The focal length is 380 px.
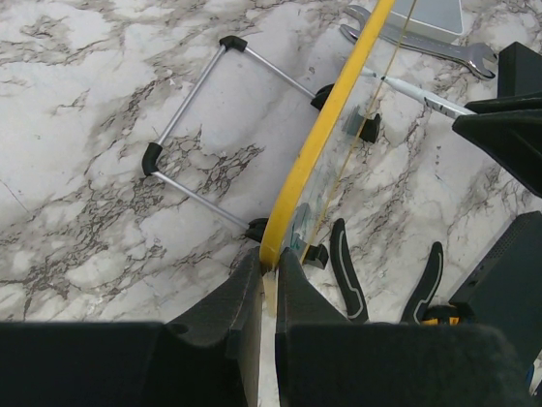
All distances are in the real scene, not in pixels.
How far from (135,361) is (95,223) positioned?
27.7 cm

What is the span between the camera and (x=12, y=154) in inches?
10.88

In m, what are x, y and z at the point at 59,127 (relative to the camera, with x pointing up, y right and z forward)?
(0.057, -0.158, 0.290)

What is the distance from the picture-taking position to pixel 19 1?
0.987ft

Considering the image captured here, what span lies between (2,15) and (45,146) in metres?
0.107

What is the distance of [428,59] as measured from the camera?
0.437 meters

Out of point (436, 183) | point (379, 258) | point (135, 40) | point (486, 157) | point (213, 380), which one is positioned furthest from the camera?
point (486, 157)

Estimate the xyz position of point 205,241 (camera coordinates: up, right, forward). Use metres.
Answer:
(-0.031, -0.052, 0.307)

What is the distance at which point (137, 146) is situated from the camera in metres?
0.306

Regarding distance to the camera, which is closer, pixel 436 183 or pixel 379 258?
pixel 379 258

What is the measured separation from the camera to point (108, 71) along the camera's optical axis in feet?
1.021

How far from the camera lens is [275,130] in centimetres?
34.9

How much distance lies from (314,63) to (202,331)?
35.4 cm

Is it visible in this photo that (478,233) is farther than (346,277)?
Yes

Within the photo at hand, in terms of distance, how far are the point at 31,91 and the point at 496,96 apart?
1.628 ft

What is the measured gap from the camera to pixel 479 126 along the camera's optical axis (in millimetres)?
256

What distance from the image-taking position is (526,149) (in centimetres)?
24.5

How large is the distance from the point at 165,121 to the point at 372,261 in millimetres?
223

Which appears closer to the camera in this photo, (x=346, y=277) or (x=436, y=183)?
(x=346, y=277)

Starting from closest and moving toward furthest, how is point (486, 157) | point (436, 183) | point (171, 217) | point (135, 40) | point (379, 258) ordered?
point (171, 217), point (135, 40), point (379, 258), point (436, 183), point (486, 157)

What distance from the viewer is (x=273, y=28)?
37.3cm

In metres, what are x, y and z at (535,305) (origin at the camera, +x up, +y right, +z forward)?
(-0.108, 0.280, 0.381)

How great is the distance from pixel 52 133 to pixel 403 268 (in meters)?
0.322
